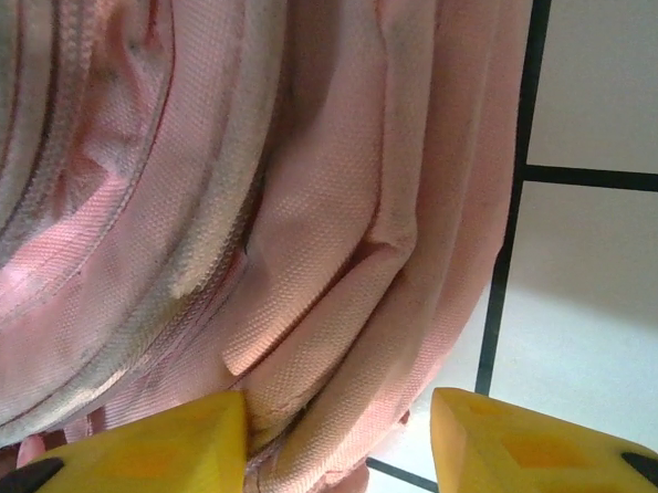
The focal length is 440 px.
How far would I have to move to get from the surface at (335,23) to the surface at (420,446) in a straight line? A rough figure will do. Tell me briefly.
About 12 centimetres, straight-line.
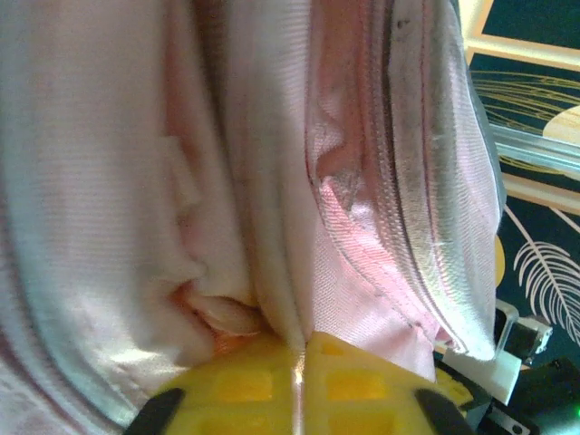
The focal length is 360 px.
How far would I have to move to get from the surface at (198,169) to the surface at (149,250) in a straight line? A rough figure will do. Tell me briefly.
About 2 centimetres, straight-line.
